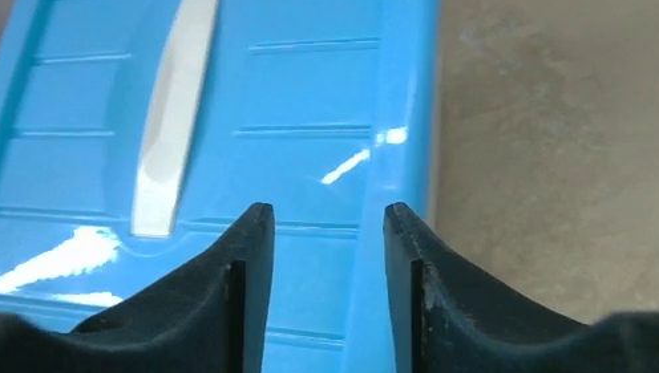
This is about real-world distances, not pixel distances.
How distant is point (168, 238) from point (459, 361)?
0.670 feet

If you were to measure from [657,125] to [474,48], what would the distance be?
0.446 ft

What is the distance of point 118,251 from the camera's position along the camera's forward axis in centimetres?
26.0

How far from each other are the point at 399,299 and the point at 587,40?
13.67 inches

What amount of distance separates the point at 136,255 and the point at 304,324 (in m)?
0.09

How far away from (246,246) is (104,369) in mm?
63

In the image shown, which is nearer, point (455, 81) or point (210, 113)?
point (210, 113)

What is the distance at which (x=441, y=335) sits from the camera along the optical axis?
0.253 ft

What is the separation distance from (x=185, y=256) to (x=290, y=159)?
2.40 inches

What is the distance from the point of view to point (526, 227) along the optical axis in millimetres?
376

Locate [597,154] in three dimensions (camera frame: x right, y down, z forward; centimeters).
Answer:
(17.6, -2.1, 37.3)

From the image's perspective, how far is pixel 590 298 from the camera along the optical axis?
1.150ft

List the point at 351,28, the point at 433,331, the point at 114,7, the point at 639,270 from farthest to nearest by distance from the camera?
the point at 639,270, the point at 114,7, the point at 351,28, the point at 433,331

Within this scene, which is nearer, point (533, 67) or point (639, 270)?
point (639, 270)

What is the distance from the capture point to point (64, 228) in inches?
10.76

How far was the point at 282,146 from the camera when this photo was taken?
246 millimetres

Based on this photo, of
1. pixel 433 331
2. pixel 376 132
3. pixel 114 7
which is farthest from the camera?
pixel 114 7

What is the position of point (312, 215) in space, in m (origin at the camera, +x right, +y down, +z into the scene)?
(-0.007, 0.011, 0.231)

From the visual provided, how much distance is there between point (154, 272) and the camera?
24.9 cm

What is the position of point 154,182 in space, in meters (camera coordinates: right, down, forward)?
(-0.079, -0.002, 0.259)

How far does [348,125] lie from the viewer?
0.24 meters

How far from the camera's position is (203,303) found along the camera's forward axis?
0.08 m

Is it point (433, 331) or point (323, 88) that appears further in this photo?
point (323, 88)
